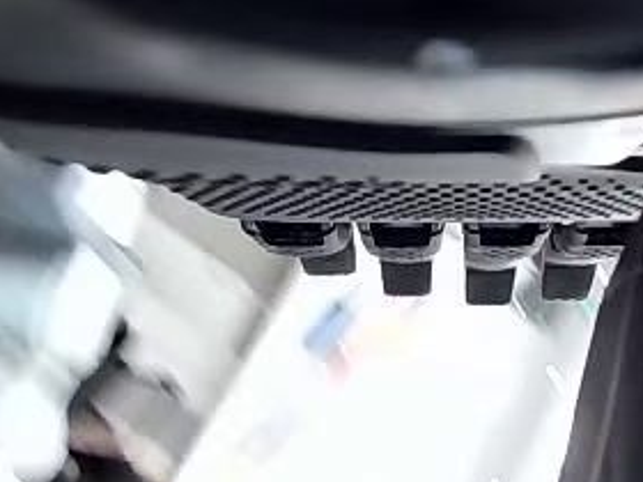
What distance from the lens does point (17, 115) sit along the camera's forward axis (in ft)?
0.231

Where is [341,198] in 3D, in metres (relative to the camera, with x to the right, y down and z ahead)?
(0.003, -0.005, 0.096)

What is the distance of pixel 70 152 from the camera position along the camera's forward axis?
3.01 inches

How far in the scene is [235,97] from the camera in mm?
66

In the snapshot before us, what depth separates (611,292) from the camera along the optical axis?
66 mm

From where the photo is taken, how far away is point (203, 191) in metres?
0.097

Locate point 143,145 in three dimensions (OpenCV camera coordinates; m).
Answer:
(-0.016, -0.009, 0.073)

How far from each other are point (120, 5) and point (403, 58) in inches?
0.87

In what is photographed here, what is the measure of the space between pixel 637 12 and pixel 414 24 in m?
0.017

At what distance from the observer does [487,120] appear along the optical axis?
61 millimetres

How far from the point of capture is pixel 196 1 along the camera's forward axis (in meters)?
0.060

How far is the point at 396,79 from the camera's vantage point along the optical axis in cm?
6.0

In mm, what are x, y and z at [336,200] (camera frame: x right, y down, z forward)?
(2, -5, 97)

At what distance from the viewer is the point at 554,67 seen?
0.179 ft
